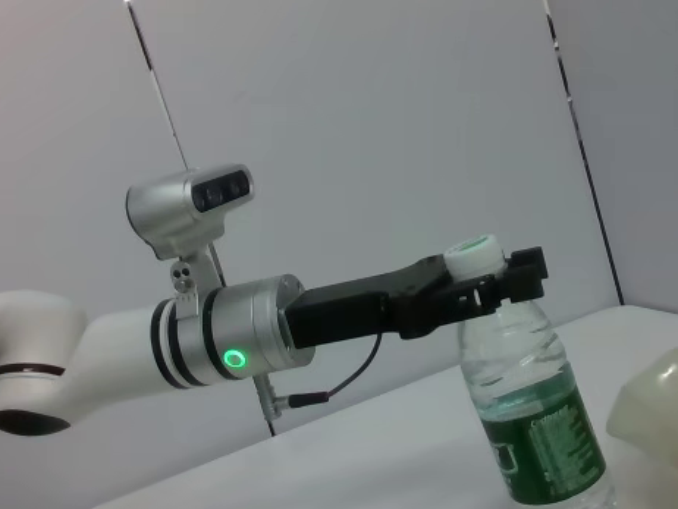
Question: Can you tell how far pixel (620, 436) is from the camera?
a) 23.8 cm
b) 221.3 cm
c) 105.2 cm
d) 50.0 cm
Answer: d) 50.0 cm

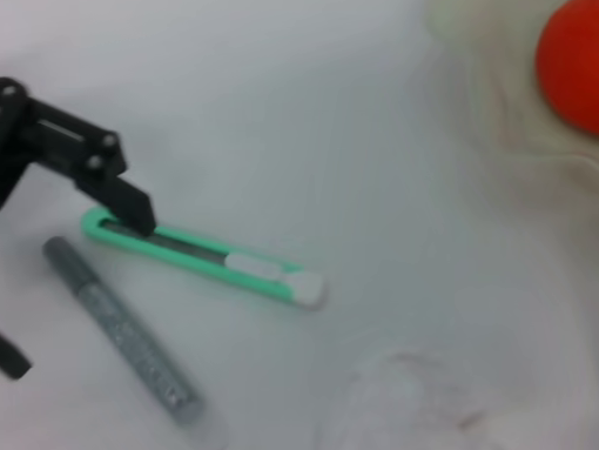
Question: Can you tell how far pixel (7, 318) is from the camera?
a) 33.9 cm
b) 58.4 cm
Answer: a) 33.9 cm

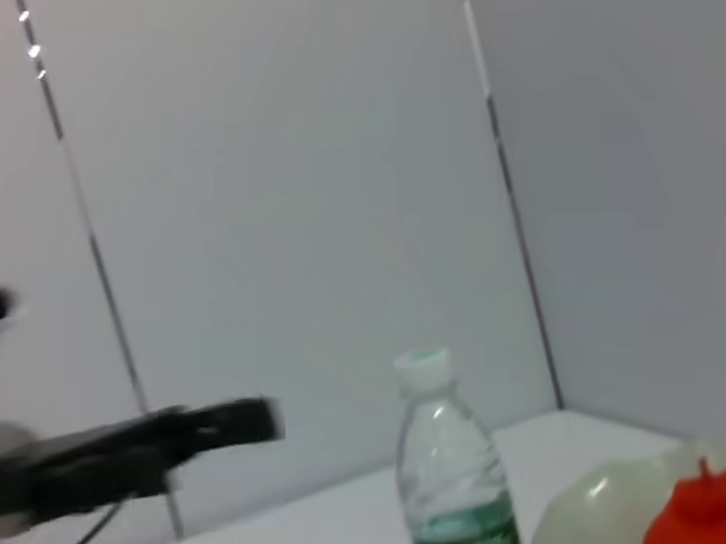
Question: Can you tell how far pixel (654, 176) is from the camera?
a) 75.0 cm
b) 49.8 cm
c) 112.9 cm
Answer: a) 75.0 cm

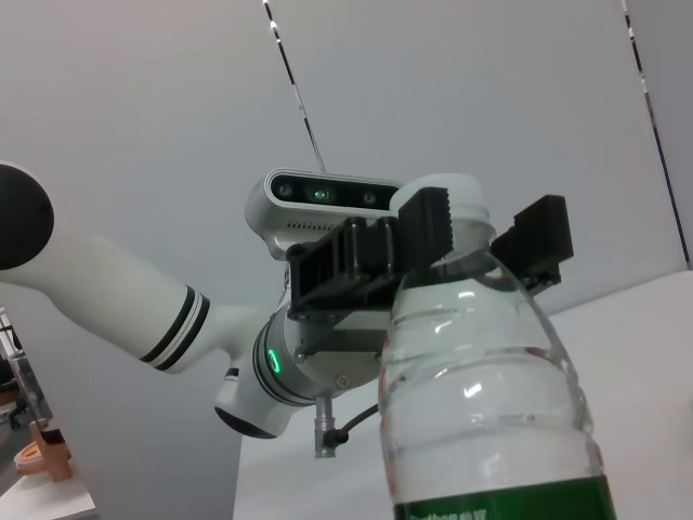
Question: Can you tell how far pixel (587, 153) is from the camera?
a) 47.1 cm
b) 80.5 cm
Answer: b) 80.5 cm

